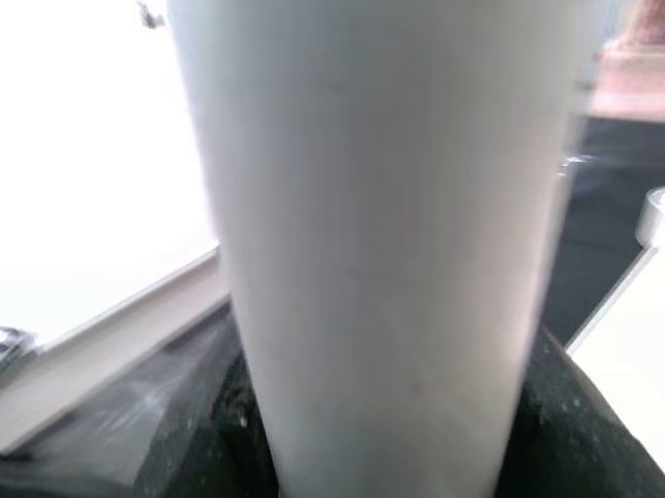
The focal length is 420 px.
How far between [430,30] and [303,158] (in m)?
0.018

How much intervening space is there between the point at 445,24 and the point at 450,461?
0.172 feet

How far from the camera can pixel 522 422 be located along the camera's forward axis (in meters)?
0.060

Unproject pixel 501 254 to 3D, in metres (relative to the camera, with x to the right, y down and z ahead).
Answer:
(0.021, 0.001, 0.053)

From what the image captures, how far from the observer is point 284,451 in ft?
0.197

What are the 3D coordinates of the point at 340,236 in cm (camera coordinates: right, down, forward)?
(0.1, -0.1, 4.9)

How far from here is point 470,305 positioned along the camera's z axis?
5.4 cm

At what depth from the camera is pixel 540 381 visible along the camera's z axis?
0.060 metres

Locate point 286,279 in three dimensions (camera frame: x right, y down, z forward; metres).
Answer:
(-0.006, 0.004, 0.055)

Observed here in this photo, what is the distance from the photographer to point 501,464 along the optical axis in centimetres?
6.3

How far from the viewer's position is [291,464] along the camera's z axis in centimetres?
6.0

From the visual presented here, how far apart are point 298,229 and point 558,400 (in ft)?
0.140

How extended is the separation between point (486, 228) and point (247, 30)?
0.034 m

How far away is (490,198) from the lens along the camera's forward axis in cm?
4.9

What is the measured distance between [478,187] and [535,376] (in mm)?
31

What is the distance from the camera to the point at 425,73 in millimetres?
42

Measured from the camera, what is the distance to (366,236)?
4.9 centimetres
